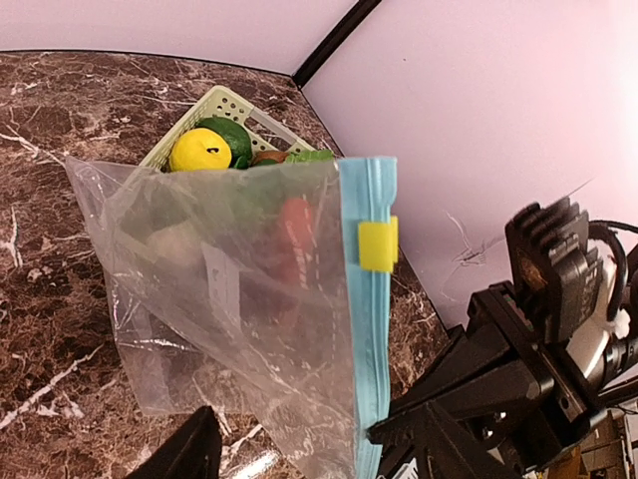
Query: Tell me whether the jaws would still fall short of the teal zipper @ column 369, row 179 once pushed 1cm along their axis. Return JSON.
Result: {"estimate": true}
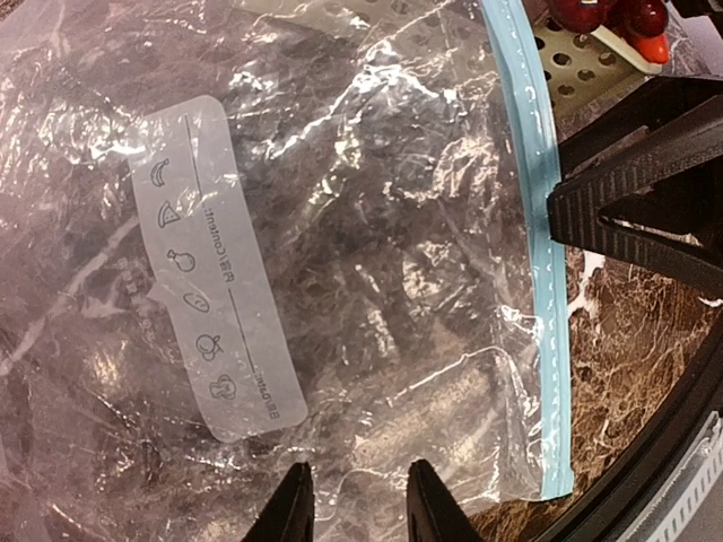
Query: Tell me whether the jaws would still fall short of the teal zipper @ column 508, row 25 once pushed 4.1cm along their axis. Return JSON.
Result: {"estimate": true}
